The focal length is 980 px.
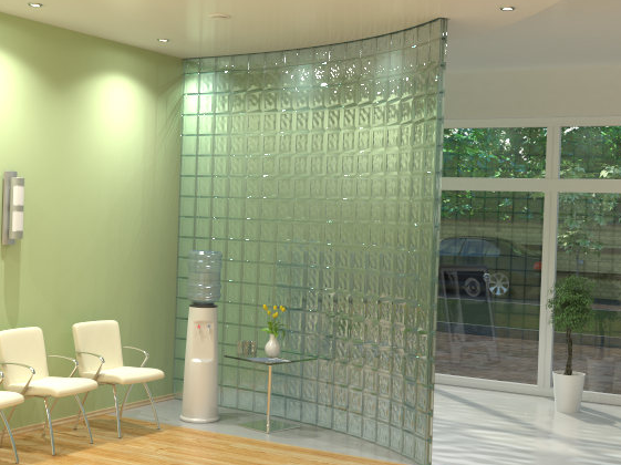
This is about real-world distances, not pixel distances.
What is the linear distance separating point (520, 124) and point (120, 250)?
180 inches

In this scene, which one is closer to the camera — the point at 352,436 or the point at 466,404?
the point at 352,436

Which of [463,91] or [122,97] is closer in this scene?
[122,97]

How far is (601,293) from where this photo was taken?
33.6 ft

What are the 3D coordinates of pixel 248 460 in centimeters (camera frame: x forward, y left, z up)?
(738, 46, -171)

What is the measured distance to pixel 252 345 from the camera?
338 inches

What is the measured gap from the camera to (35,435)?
796 cm

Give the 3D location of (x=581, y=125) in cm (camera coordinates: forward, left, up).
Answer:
(1033, -287, 113)

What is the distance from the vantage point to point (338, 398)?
845 cm

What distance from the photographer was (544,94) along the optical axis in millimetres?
10419

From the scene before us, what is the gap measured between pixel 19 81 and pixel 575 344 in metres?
6.19

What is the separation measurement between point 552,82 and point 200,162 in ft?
12.6

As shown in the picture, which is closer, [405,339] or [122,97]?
[405,339]

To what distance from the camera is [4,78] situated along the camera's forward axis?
7.74 meters

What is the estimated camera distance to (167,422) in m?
8.62

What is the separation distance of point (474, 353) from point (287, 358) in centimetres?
320

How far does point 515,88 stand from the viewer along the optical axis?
10.6 meters

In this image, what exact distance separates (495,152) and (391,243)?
3394 millimetres

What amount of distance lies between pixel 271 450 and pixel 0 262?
259cm

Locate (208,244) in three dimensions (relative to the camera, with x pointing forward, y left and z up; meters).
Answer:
(9.49, 0.98, -0.11)

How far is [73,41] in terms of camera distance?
837cm

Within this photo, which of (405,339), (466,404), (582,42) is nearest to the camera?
(405,339)

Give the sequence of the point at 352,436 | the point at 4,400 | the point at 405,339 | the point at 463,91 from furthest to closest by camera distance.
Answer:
the point at 463,91 > the point at 352,436 > the point at 405,339 > the point at 4,400
